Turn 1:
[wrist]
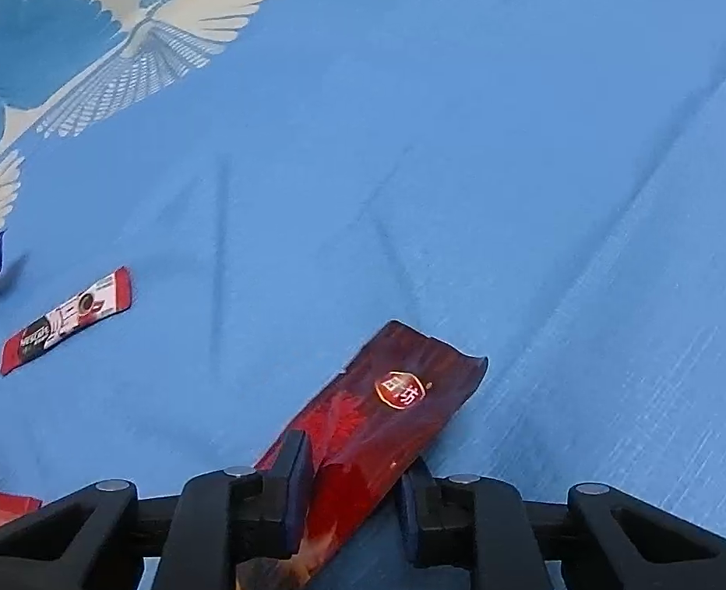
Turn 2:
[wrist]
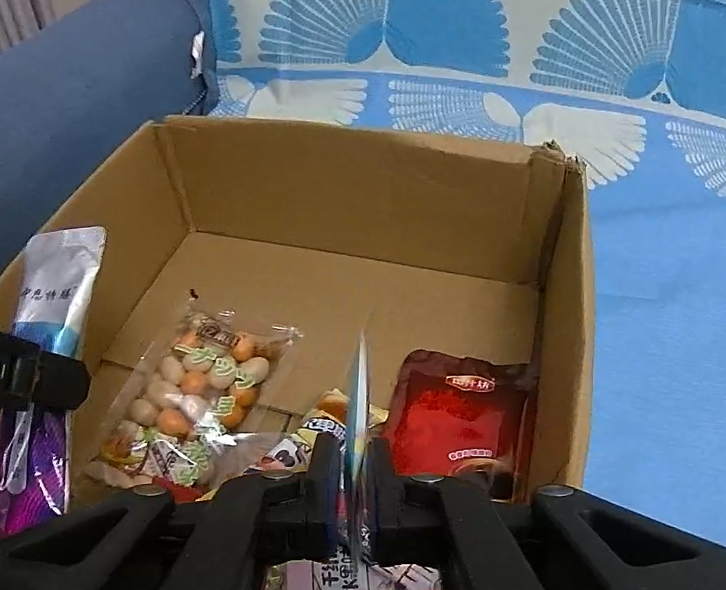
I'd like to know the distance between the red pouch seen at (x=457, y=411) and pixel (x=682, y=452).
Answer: Taking depth into account, the red pouch seen at (x=457, y=411) and pixel (x=682, y=452) are 14.7cm apart.
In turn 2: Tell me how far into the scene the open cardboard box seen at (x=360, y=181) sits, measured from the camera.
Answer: Relative to the camera, the open cardboard box seen at (x=360, y=181) sits at a depth of 36.1cm.
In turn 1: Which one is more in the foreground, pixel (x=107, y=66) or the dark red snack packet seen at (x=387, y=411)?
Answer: For pixel (x=107, y=66) versus the dark red snack packet seen at (x=387, y=411), closer to the camera is the dark red snack packet seen at (x=387, y=411).
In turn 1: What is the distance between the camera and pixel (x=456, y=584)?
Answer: Along the camera's viewing axis, pixel (x=456, y=584) is 13.7cm out.
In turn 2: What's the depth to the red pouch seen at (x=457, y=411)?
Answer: From where the picture was taken, the red pouch seen at (x=457, y=411) is about 30.0cm away.
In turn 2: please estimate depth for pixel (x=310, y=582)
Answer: The range from the camera to pixel (x=310, y=582) is 23.2cm.
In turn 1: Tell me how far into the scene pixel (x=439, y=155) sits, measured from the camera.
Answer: The camera is separated from pixel (x=439, y=155) by 23.2cm.
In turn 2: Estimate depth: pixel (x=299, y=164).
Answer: As far as I can tell, pixel (x=299, y=164) is 36.6cm from the camera.
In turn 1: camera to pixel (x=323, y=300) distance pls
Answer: The distance from the camera to pixel (x=323, y=300) is 21.1cm.
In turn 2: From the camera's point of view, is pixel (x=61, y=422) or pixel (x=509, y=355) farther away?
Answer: When pixel (x=509, y=355) and pixel (x=61, y=422) are compared by camera distance, the farther is pixel (x=509, y=355).
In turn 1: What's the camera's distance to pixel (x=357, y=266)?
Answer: Pixel (x=357, y=266) appears at a camera distance of 21.4cm.
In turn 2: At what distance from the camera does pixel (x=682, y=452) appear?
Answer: The depth of pixel (x=682, y=452) is 30.5cm.
